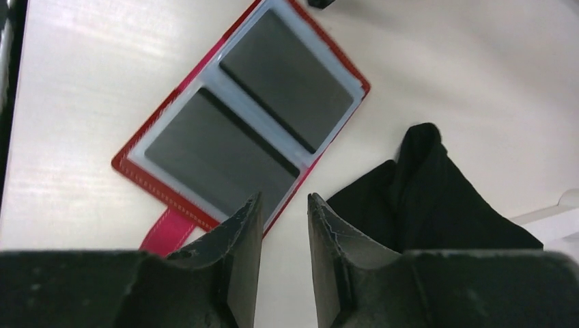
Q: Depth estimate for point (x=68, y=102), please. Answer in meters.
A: 0.156 meters, roughly.
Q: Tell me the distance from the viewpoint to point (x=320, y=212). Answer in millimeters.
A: Estimated at 112 millimeters.
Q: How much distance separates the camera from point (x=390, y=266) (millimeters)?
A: Close to 39 millimeters.
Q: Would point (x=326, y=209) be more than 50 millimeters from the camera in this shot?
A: Yes
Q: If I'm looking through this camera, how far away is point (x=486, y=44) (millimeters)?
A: 290 millimeters from the camera.
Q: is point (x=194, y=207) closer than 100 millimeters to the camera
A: No
